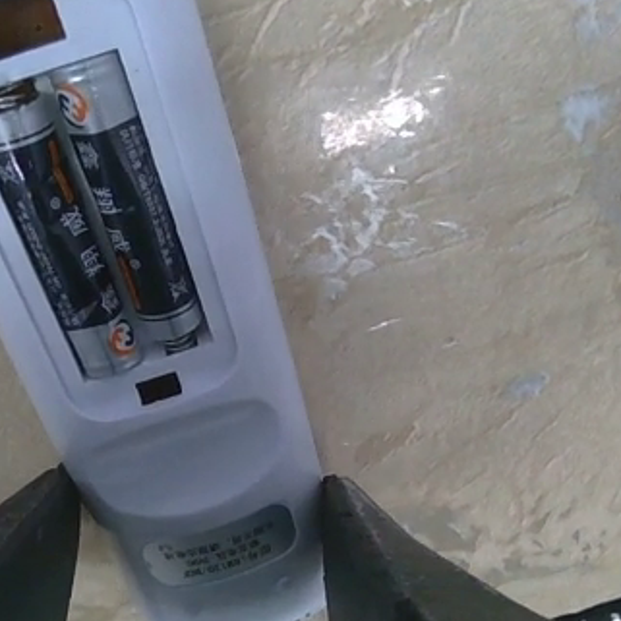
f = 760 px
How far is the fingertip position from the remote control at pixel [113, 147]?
2.8 inches
